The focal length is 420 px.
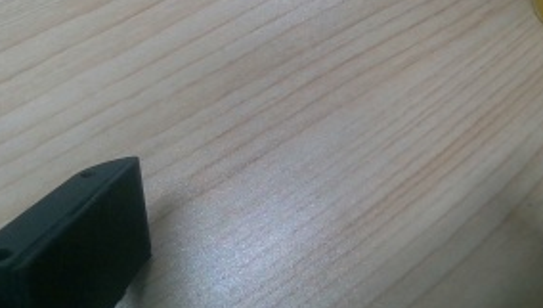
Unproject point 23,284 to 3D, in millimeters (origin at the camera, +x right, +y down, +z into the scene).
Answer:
(-32, 17, 56)

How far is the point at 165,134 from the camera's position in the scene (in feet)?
0.365

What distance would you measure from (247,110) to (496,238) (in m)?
0.070

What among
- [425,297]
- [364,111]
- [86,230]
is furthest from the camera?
[364,111]

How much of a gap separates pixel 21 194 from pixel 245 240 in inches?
2.23

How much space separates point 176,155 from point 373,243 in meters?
0.054

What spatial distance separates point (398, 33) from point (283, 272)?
7.7cm

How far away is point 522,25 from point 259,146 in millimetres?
90

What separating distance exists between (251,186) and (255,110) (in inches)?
0.86

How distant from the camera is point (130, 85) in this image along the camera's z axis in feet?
0.389

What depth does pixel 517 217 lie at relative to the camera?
9.6cm

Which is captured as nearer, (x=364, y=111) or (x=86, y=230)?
(x=86, y=230)

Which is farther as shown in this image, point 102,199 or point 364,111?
point 364,111

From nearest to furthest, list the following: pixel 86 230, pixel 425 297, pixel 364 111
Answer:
pixel 86 230 → pixel 425 297 → pixel 364 111

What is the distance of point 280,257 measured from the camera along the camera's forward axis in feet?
0.316

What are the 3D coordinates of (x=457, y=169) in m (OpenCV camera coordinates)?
(0.048, 0.004, 0.103)

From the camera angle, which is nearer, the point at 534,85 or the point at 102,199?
the point at 102,199

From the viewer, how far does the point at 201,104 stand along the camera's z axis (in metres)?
0.115

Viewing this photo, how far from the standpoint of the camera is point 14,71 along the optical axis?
0.122 m

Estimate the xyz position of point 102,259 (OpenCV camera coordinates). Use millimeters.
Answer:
(-28, 18, 72)

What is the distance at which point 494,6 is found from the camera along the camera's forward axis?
0.124 meters

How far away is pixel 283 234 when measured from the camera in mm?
99

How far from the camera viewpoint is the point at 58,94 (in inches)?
4.66
